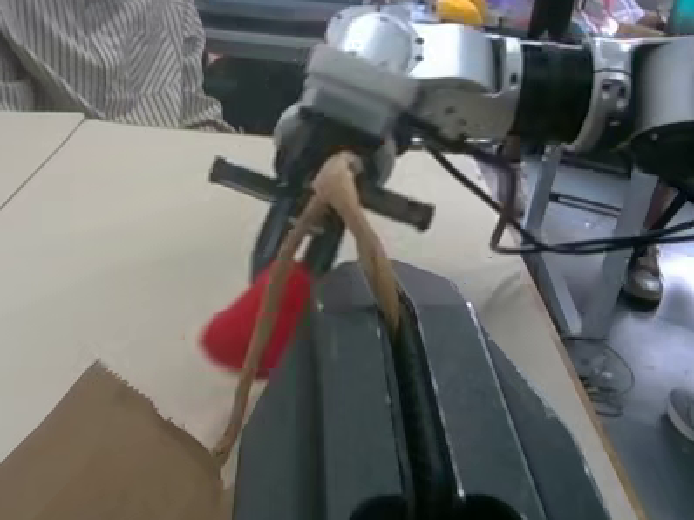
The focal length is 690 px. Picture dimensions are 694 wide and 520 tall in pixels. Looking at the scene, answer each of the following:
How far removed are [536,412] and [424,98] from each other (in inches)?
12.97

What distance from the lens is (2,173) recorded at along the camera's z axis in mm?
590

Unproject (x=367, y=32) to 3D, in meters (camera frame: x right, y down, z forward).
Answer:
(0.010, -0.121, 0.363)

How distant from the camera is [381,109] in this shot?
0.342m

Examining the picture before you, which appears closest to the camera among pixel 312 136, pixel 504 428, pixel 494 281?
pixel 504 428

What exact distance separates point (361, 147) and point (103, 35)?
0.702 m

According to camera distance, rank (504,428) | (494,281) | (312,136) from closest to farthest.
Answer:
(504,428) < (312,136) < (494,281)

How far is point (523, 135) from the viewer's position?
407mm

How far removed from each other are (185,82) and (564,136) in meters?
0.732

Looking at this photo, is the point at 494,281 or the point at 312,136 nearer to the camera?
the point at 312,136

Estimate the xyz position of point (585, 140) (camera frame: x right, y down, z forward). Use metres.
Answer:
(0.136, -0.069, 0.405)

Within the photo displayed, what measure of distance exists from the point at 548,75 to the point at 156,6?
72.8 centimetres

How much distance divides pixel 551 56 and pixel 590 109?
3.7cm

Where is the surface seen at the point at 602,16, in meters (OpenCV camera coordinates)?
(0.502, -0.483, 1.385)

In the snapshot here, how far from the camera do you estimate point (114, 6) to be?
36.01 inches

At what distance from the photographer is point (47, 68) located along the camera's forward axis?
2.854ft

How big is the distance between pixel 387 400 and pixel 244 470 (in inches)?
0.59

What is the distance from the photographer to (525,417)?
6.8cm

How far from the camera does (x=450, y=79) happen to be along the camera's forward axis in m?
0.373

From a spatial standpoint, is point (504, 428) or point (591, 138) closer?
point (504, 428)

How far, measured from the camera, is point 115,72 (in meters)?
0.917

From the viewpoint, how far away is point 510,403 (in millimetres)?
69

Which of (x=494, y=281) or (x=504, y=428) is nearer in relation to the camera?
(x=504, y=428)
